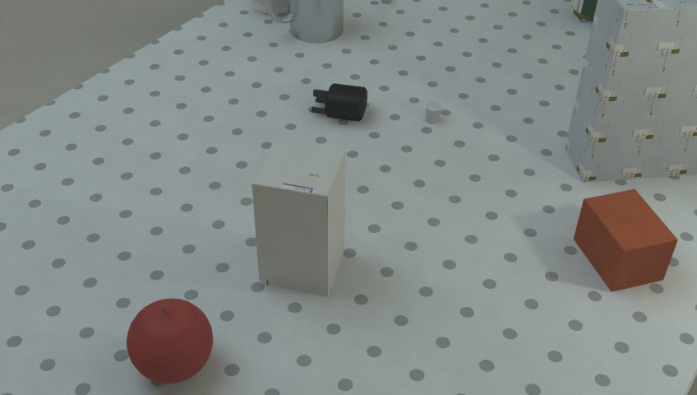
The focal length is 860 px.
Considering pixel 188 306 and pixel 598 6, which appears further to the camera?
pixel 598 6

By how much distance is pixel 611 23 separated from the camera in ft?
2.779

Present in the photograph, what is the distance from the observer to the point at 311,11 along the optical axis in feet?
3.732

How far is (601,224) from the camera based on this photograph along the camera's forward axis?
823 millimetres

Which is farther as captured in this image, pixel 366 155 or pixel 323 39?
pixel 323 39

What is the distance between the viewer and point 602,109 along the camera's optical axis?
88.9 centimetres

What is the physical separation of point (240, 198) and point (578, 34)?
22.06 inches

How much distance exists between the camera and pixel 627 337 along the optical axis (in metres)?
0.786

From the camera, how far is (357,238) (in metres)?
0.880

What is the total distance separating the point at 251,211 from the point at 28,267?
226 millimetres

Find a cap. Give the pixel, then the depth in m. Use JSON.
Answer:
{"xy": [433, 113], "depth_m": 1.021}

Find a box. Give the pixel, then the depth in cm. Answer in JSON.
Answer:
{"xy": [300, 216], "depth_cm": 75.9}

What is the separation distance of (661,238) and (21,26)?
2.670 meters

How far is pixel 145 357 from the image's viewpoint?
0.701 meters

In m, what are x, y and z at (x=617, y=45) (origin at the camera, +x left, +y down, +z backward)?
(-0.262, -0.147, -0.839)

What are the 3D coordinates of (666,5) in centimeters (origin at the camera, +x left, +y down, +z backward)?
(-30.4, -18.3, -82.3)

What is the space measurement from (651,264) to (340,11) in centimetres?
55.1

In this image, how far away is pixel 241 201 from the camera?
3.022ft

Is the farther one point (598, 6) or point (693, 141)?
point (693, 141)
